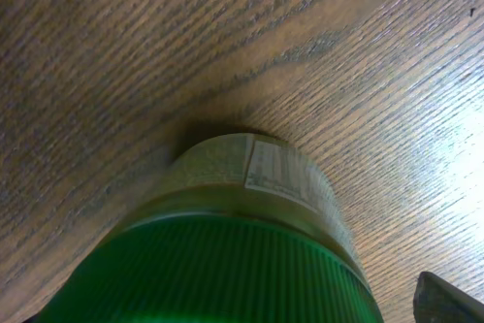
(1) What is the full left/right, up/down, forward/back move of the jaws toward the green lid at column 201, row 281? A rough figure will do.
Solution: That's 1 centimetre to the left, 4 centimetres up and 4 centimetres back.
